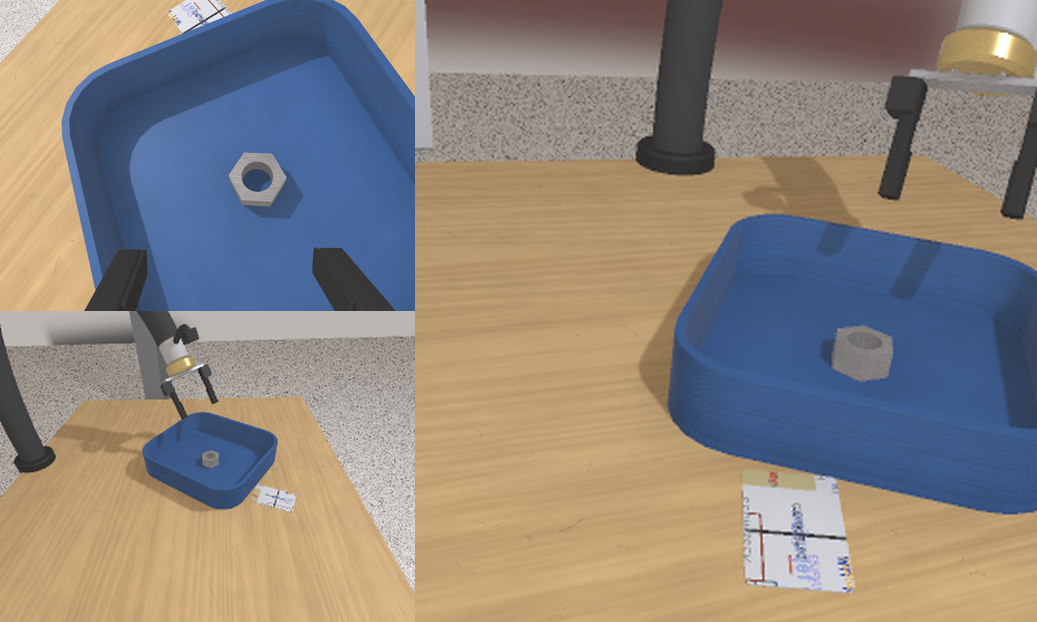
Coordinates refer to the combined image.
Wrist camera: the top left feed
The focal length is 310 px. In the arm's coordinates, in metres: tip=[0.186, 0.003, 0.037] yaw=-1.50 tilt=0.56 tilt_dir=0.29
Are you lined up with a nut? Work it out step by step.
Nut: at (260, 164)
Going straight down, the gripper lands at: (239, 262)
Offset right in the image ≈ 0.019 m
Offset up in the image ≈ 0.075 m
Image right, in the arm's axes = (cos(yaw), sin(yaw)) = (cos(-1.50), sin(-1.50)) = (0.071, -0.997)
Image up, in the arm's axes = (-sin(yaw), cos(yaw)) = (0.997, 0.071)
Move = offset right × image right + offset up × image up = 0.019 × (0.071, -0.997) + 0.075 × (0.997, 0.071) = (0.076, -0.014) m
Target = tip + move = (0.186, 0.003) + (0.076, -0.014) = (0.262, -0.011) m
Length of the move = √(0.076² + (-0.014)²) = 0.077 m
Lined up (within 0.02 m)? 0.077 ≥ 0.02, so no
